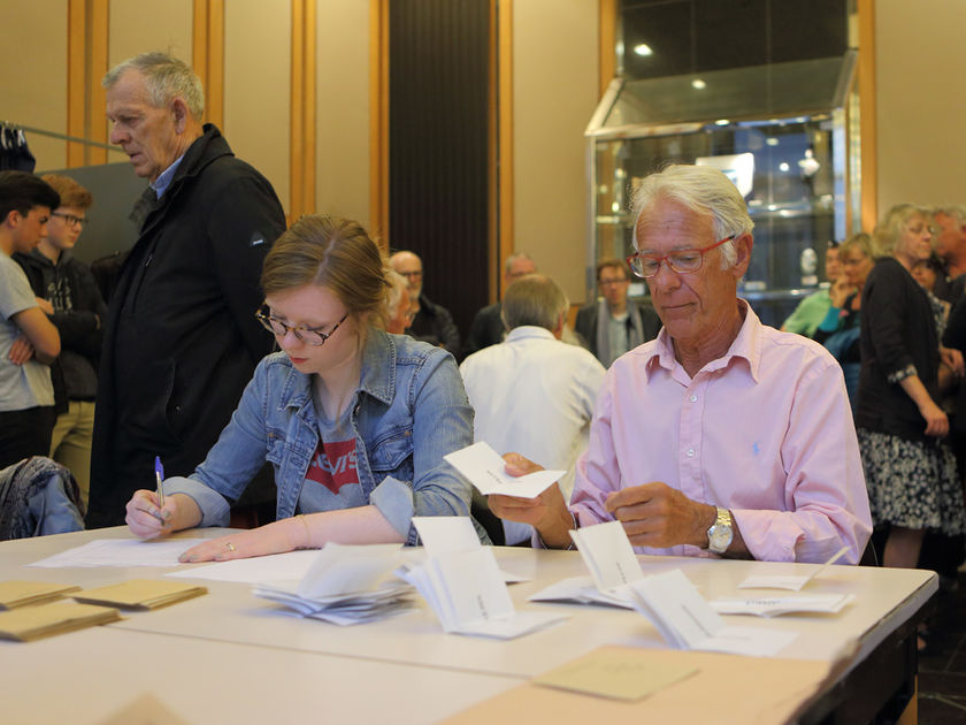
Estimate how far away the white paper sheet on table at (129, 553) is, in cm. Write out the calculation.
Endpoints: (31, 565), (206, 539)
Actual size ~ 32.3 cm
Size in pixels = sqrt((206 - 31)**2 + (565 - 539)**2) = 177 px
Focal length ~ 1040 px
Depth = focal length * actual size / size in pixels = 1040 * 32.3 / 177 = 189.8 cm
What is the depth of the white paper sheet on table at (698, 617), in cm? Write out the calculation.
Endpoints: (636, 581), (772, 656)
Actual size ~ 18.1 cm
Size in pixels = sqrt((772 - 636)**2 + (656 - 581)**2) = 155 px
Depth = focal length * actual size / size in pixels = 1040 * 18.1 / 155 = 121.4 cm
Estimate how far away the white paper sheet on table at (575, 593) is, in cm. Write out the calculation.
Endpoints: (529, 597), (634, 606)
Actual size ~ 14.7 cm
Size in pixels = sqrt((634 - 529)**2 + (606 - 597)**2) = 105 px
Depth = focal length * actual size / size in pixels = 1040 * 14.7 / 105 = 145.6 cm
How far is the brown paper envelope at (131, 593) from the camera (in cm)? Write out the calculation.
Endpoints: (72, 599), (207, 589)
Actual size ~ 19.3 cm
Size in pixels = sqrt((207 - 72)**2 + (599 - 589)**2) = 135 px
Depth = focal length * actual size / size in pixels = 1040 * 19.3 / 135 = 148.7 cm
